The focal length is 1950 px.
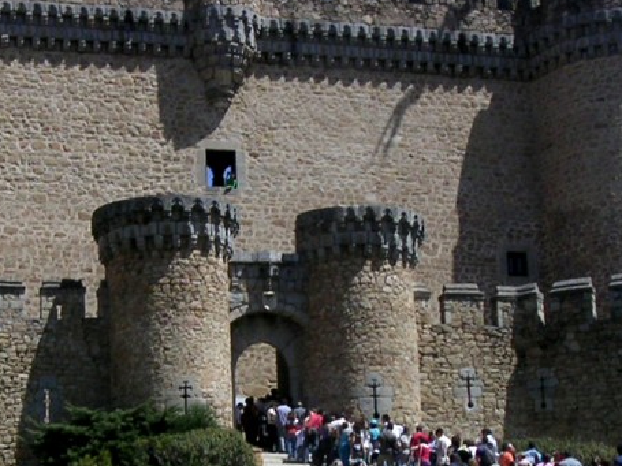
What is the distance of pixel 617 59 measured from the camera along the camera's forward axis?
4078 centimetres

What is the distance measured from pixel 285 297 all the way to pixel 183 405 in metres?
3.17

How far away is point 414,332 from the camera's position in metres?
34.4

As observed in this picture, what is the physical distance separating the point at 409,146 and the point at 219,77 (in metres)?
4.50

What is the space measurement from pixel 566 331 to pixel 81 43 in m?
11.4

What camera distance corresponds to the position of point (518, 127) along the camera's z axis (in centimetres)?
4214

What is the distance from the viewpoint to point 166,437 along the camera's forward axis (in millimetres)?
29391

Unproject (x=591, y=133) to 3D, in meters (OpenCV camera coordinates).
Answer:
(5.83, -2.08, 40.72)

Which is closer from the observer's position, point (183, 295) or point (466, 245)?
point (183, 295)

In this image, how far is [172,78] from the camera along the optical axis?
39682 mm

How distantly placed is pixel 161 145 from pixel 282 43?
350cm

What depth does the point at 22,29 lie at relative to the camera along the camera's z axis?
38.8 m

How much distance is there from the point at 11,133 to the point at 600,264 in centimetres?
1220

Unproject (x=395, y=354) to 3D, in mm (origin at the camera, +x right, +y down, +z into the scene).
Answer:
(1460, 2099, 33719)

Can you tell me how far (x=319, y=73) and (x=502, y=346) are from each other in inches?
322

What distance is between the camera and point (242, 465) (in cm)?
2791

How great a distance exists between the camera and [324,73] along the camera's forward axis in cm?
4095

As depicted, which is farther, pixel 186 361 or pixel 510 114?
pixel 510 114

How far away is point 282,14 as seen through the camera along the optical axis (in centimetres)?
4068

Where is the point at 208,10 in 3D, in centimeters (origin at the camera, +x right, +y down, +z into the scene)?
(-208, -453, 3947)
